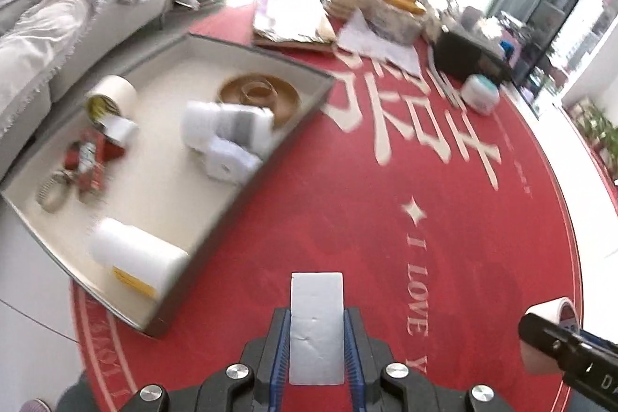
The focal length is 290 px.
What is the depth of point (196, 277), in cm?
17.6
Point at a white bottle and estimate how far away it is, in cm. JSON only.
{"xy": [135, 255], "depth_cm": 14.1}
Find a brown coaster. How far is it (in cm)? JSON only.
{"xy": [259, 92], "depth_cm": 25.3}
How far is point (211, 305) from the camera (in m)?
0.176
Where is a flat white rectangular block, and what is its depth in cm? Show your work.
Position in the image: (316, 323)
Opposite edges: (316, 272), (316, 386)
Apparent span = 386 - 272 = 114 px
Actual span ≈ 4.9 cm
Distance = focal length × actual span / apparent span = 290 × 4.9 / 114 = 12.5 cm
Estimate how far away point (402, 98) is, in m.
0.342
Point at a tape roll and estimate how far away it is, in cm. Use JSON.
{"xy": [112, 96], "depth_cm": 18.2}
